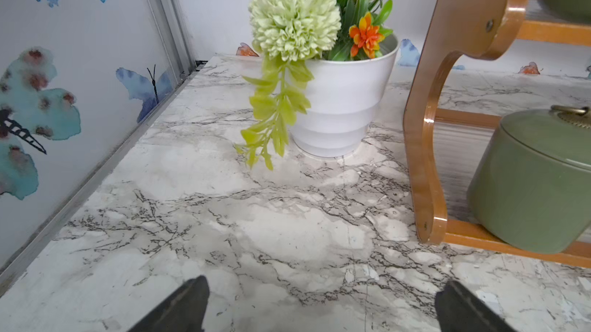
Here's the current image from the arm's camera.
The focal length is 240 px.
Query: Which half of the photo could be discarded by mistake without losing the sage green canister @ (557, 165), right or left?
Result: left
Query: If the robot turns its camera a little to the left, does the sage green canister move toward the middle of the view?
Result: no
